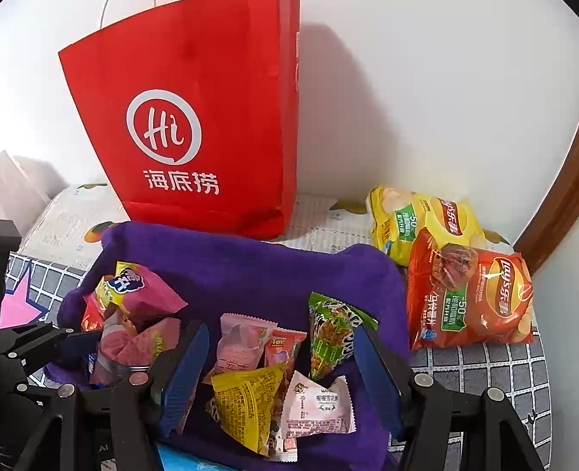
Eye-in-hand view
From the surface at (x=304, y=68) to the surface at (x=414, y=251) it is 24.3 cm.
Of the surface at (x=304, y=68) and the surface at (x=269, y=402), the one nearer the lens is the surface at (x=269, y=402).
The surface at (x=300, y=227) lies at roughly 34.7 cm from the camera.
